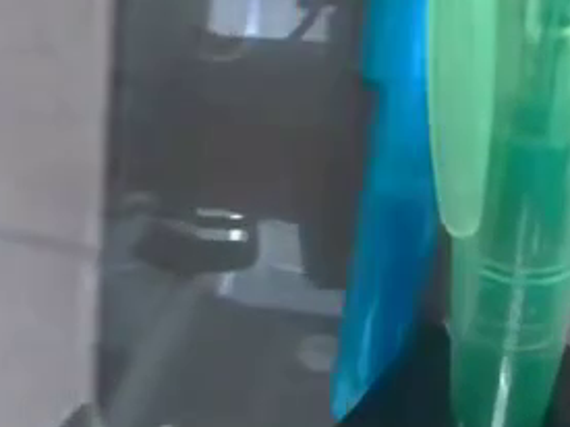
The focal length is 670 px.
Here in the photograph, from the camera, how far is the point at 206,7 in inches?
4.11

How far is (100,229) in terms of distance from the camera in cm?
12.0

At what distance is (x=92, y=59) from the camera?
0.363ft

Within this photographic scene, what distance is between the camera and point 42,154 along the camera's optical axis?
0.387 feet

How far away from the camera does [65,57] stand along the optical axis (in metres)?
0.112

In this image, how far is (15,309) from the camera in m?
0.129

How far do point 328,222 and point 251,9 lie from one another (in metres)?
0.035

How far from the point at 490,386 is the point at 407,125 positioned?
3.6 centimetres

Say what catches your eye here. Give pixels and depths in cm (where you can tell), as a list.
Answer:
- translucent green marker [527, 189]
- blue stick [386, 150]: 9.2 cm

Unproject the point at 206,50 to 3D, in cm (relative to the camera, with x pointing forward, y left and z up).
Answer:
(10.6, 1.1, 2.5)

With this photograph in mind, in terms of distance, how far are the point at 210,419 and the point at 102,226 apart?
1.59 inches

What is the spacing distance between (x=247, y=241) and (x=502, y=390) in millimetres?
55

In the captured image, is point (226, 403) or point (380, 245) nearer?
point (380, 245)

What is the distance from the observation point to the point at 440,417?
6.9cm

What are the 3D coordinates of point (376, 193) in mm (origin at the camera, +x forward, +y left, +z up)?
(95, -13, 3)

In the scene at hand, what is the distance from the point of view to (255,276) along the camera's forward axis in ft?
0.383

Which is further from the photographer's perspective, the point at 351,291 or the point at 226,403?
the point at 226,403
